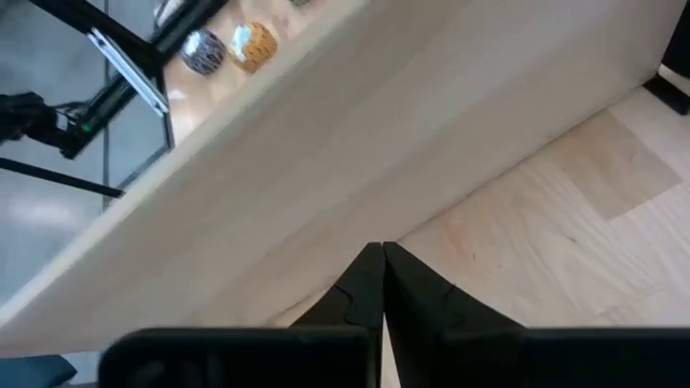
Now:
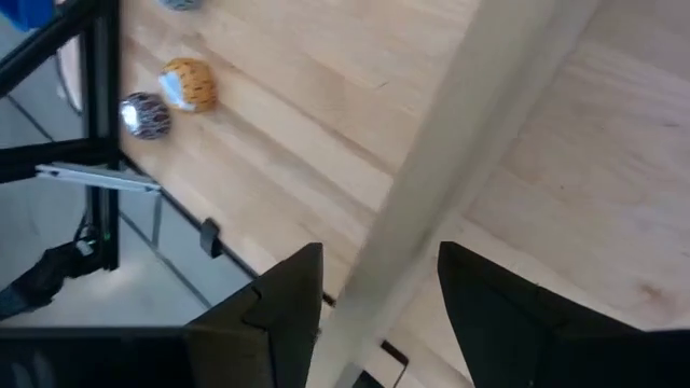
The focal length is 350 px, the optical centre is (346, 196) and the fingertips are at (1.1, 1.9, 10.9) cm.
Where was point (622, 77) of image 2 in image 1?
[557, 189]
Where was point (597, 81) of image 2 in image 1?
[540, 184]
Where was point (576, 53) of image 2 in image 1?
[532, 158]
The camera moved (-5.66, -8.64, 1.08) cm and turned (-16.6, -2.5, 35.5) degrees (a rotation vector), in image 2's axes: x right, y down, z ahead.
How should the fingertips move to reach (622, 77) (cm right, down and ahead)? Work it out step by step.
Match in image 1: (557, 189)
Lens distortion: small
Corrected for the turn = (557, 189) rotated by (16.6, 2.5, -35.5) degrees = (519, -58)
Shift in y = -58 − 77 = -135 px
Pixels from centre = -58 − 196 = -254 px
Depth = (focal length × move down − pixels from centre × move ahead) / shift = (350 × (-8.64) − (-254) × 1.08) / (-135) = (-3024 − (-274.32)) / (-135) = -2749.68 / (-135) = 20.4 cm
Right of the camera ≈ 16.3 cm
Down from the camera ≈ -7.0 cm
Offset = (right, down, depth) − fingertips = (16.3, -7.0, 20.4) − (1.1, 1.9, 10.9) = (15.2, -8.9, 9.5) cm
Between the fingers? no
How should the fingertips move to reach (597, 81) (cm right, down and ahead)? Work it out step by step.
Match in image 1: (540, 184)
Lens distortion: small
Corrected for the turn = (540, 184) rotated by (16.6, 2.5, -35.5) degrees = (499, -51)
Shift in y = -51 − 81 = -132 px
Pixels from centre = -51 − 196 = -247 px
Depth = (focal length × move down − pixels from centre × move ahead) / shift = (350 × (-8.64) − (-247) × 1.08) / (-132) = (-3024 − (-266.76)) / (-132) = -2757.24 / (-132) = 20.9 cm
Right of the camera ≈ 15.2 cm
Down from the camera ≈ -6.9 cm
Offset = (right, down, depth) − fingertips = (15.2, -6.9, 20.9) − (1.1, 1.9, 10.9) = (14.1, -8.8, 10.0) cm
Between the fingers? no
